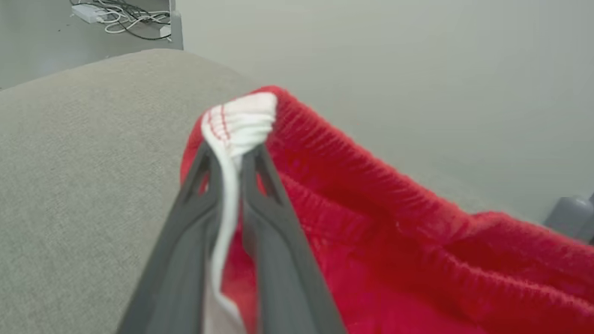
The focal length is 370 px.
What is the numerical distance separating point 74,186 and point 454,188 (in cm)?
33.4

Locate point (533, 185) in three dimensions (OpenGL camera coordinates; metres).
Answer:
(0.330, -0.024, -0.574)

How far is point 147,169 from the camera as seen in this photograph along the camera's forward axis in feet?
0.993

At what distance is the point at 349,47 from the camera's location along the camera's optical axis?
25.92 inches

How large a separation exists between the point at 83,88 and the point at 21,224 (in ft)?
0.709

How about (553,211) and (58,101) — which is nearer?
(58,101)

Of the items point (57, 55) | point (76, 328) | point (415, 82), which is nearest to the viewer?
point (76, 328)

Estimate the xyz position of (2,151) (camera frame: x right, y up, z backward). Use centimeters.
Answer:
(-27.4, 1.2, -29.9)

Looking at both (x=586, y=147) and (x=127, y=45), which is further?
(x=127, y=45)

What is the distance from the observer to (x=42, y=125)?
0.334 m

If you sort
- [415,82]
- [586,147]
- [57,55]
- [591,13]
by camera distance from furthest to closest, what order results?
[57,55]
[415,82]
[586,147]
[591,13]

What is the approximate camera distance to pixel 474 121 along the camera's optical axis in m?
0.584

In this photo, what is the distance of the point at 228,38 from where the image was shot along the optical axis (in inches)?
33.95

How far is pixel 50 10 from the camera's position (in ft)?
4.931

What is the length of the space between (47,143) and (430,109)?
54.6 centimetres

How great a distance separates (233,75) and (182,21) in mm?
597

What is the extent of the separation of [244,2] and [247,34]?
0.231ft

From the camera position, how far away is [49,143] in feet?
1.033

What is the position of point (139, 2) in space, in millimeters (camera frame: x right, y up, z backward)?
(-785, 824, -1659)

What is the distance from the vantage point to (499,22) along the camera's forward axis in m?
0.502

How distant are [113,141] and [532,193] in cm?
56.9

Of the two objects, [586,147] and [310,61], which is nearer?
[586,147]

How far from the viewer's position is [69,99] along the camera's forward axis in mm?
379
